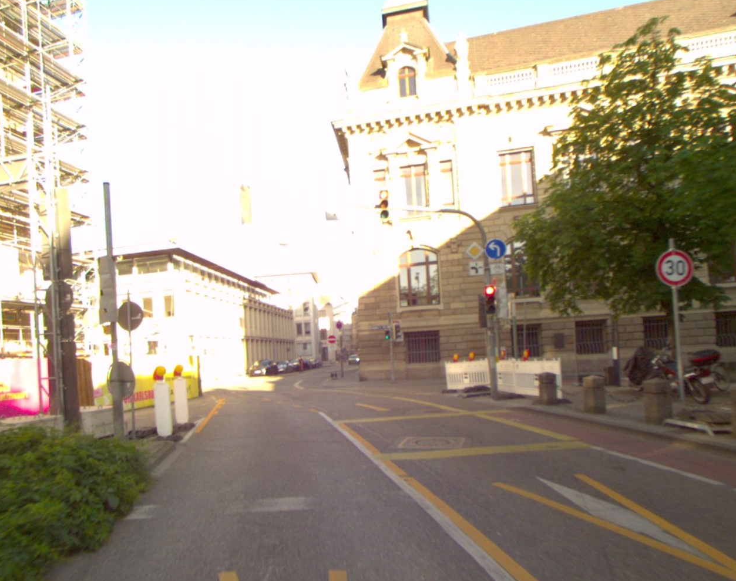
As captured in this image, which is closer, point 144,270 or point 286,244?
point 286,244

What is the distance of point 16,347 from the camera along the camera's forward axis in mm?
20944

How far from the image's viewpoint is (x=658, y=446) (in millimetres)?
8326

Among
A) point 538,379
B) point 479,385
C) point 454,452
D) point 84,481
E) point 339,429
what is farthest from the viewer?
point 479,385

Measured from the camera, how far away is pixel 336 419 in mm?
13361

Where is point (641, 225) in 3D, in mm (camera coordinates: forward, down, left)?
(15984, -1721, -7504)

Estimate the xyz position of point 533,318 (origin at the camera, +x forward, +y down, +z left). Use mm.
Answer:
(29789, 1643, -8750)

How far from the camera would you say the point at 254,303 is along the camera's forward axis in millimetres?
61403

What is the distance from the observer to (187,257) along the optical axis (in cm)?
4793

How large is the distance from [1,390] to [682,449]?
15.2 m

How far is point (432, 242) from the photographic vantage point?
102 feet

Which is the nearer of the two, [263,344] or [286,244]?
[286,244]

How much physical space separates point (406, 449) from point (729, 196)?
21.7 ft

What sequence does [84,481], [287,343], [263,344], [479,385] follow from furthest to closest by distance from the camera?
[287,343]
[263,344]
[479,385]
[84,481]

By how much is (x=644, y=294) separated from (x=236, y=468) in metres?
11.4

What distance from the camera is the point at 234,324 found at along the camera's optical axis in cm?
5335

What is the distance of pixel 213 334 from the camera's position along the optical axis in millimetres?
46954

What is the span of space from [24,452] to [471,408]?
1231 centimetres

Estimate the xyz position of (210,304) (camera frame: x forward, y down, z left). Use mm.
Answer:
(47699, 1275, 14451)

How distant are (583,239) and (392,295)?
17.7 metres

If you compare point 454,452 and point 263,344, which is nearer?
point 454,452

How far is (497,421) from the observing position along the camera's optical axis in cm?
1217

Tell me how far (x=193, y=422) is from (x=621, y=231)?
12.1 meters
